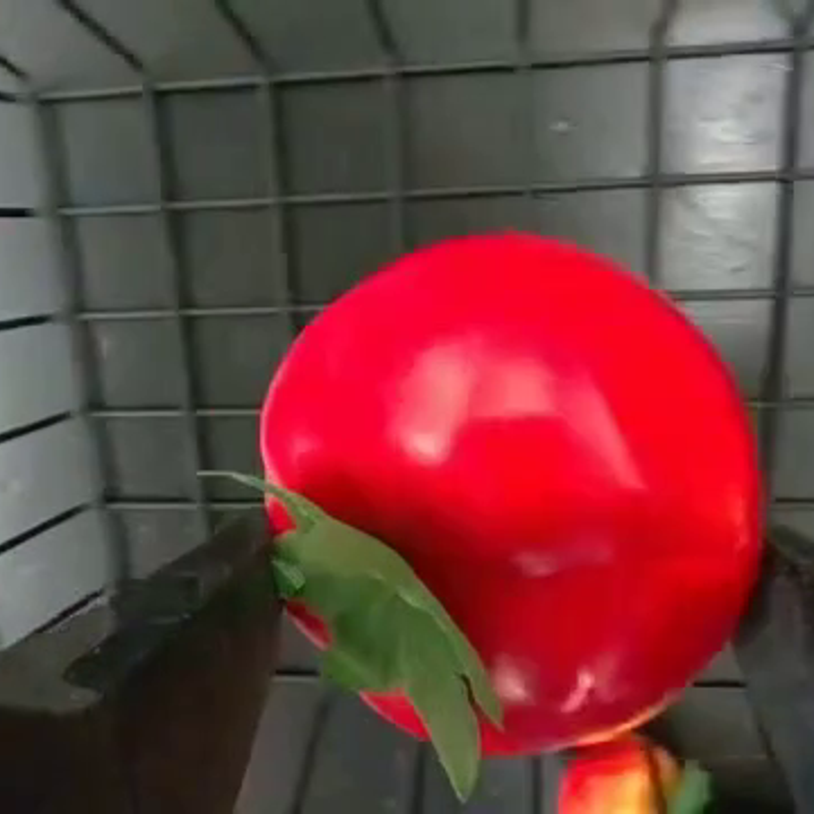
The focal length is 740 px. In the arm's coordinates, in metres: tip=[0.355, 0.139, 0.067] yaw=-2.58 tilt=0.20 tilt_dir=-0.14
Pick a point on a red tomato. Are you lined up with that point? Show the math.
Red tomato: at (512, 487)
Where the gripper would land: (506, 541)
Gap right in the picture ≈ 0.002 m
Gap up in the picture ≈ 0.019 m
Picture right, in the arm's axes = (cos(yaw), sin(yaw)) = (cos(-2.58), sin(-2.58)) = (-0.846, -0.533)
Picture up, in the arm's axes = (-sin(yaw), cos(yaw)) = (0.533, -0.846)
Move = gap right × picture right + gap up × picture up = 0.002 × (-0.846, -0.533) + 0.019 × (0.533, -0.846) = (0.008, -0.017) m
New position = tip + move = (0.355, 0.139) + (0.008, -0.017) = (0.363, 0.122) m
Distance to move = √(0.008² + (-0.017)²) = 0.019 m
Lined up (within 0.02 m)? 0.019 < 0.02, so yes
